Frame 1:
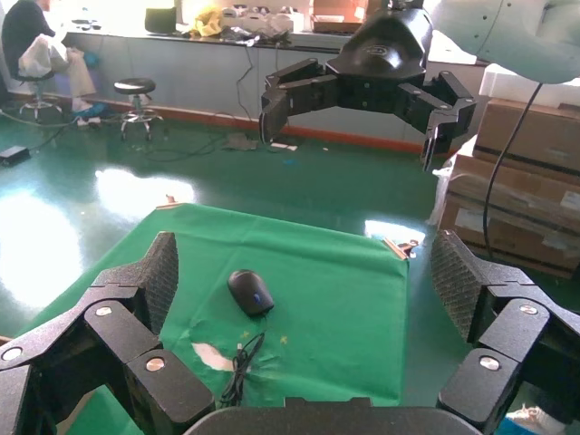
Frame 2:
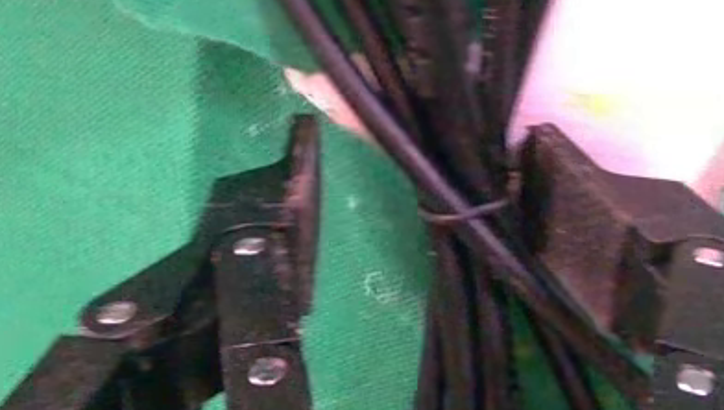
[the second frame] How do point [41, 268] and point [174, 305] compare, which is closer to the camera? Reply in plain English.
Weighing point [41, 268] against point [174, 305] for camera distance, the nearer is point [174, 305].
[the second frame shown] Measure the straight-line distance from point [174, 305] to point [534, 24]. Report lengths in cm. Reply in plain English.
The 3D distance between point [174, 305] and point [534, 24] comes to 8.2 cm.
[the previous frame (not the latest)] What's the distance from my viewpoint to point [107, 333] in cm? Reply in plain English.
Point [107, 333] has a depth from the camera of 9.5 cm.
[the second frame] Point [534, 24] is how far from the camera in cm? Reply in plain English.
Along the camera's viewing axis, point [534, 24] is 14.7 cm out.
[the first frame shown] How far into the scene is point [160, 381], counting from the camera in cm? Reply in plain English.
As far as I can tell, point [160, 381] is 8.2 cm from the camera.
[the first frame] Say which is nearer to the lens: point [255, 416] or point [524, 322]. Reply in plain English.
In the comparison between point [255, 416] and point [524, 322], the closer to the camera is point [255, 416].
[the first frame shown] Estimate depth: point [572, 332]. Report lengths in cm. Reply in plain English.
Point [572, 332] has a depth from the camera of 10.1 cm.
